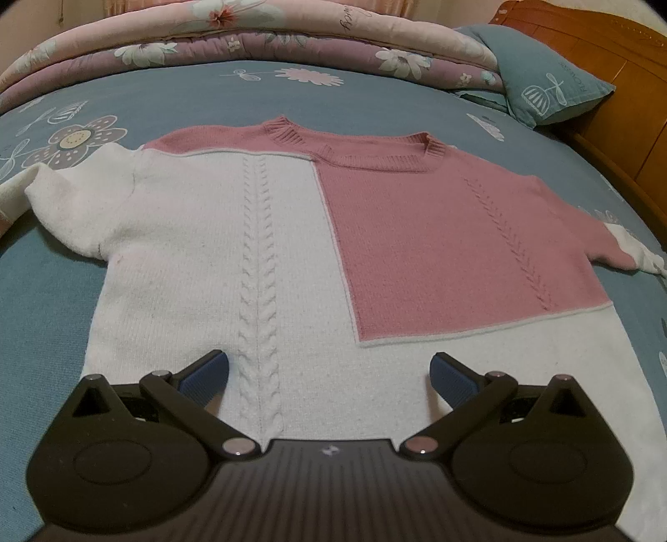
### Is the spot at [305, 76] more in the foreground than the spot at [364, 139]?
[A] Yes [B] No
[B] No

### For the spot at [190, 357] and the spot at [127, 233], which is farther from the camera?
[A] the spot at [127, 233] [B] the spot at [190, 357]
[A] the spot at [127, 233]

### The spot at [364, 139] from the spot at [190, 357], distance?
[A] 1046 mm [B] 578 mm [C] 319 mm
[C] 319 mm

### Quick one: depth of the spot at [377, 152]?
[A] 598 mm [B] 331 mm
[B] 331 mm

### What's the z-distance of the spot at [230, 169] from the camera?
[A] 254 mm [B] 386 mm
[A] 254 mm

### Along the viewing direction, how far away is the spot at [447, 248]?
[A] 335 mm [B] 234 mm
[B] 234 mm

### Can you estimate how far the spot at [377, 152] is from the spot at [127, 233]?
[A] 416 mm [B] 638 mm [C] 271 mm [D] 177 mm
[C] 271 mm

